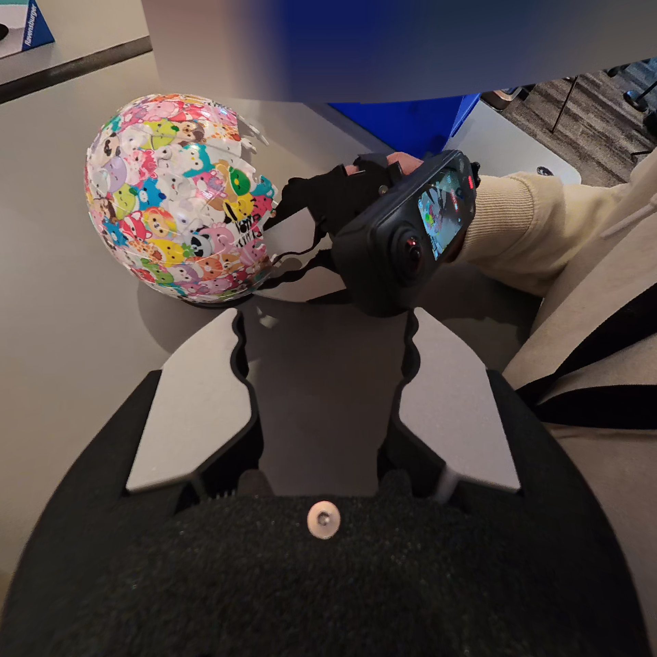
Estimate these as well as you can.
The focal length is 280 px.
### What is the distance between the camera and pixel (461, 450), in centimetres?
About 6.5 centimetres.

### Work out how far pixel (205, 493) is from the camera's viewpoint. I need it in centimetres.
About 6.2 centimetres.

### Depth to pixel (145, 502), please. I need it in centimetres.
About 5.5 centimetres.

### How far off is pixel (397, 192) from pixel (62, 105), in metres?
About 0.380 metres.

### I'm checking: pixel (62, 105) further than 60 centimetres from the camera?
No.

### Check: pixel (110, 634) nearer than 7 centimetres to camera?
Yes.

